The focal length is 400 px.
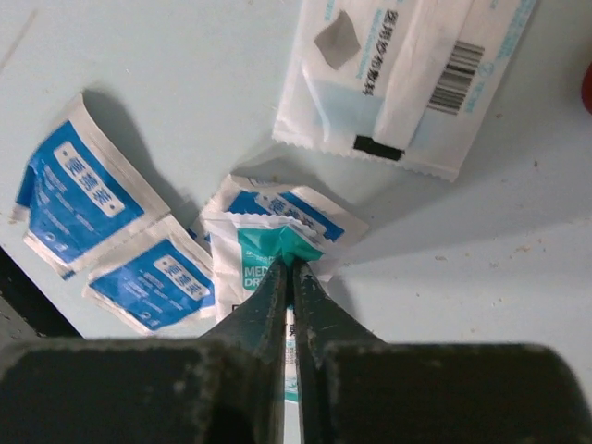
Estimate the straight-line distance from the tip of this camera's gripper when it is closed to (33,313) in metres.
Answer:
0.116

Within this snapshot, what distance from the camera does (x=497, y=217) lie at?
0.135 meters

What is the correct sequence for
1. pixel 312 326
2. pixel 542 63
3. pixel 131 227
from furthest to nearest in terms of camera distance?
pixel 131 227 → pixel 542 63 → pixel 312 326

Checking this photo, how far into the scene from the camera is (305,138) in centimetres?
12.3

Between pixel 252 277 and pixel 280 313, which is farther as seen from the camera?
pixel 252 277

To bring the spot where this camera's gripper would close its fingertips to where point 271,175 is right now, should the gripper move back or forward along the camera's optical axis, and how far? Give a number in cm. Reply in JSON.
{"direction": "back", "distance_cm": 1.8}

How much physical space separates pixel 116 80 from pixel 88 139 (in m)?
0.020

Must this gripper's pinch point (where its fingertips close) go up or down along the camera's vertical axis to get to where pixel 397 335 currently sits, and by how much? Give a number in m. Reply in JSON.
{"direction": "down", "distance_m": 0.029}

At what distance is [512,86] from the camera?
11.4cm

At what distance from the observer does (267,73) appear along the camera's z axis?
0.378 ft

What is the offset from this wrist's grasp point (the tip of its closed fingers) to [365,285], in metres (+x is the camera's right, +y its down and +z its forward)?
(0.029, 0.007, 0.003)

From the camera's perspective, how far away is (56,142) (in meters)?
0.121

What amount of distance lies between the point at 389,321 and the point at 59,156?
0.133 meters

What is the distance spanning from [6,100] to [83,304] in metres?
0.085

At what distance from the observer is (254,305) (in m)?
0.100

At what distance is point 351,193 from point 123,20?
8.5cm

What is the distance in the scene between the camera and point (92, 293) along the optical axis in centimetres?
15.5

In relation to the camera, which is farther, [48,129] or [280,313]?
[48,129]

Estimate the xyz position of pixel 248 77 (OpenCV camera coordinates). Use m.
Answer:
(-0.014, -0.042, 0.116)

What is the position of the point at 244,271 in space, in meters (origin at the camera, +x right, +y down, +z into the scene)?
(-0.019, 0.018, 0.147)

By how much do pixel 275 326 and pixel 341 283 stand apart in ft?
0.223

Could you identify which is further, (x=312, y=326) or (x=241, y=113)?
(x=241, y=113)

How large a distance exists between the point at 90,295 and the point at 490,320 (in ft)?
0.522

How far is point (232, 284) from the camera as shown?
151 millimetres

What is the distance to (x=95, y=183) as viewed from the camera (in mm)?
128

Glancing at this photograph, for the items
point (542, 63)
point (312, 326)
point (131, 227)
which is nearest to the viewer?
point (312, 326)

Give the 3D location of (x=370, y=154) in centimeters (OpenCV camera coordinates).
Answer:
(2.3, -2.1, 12.5)
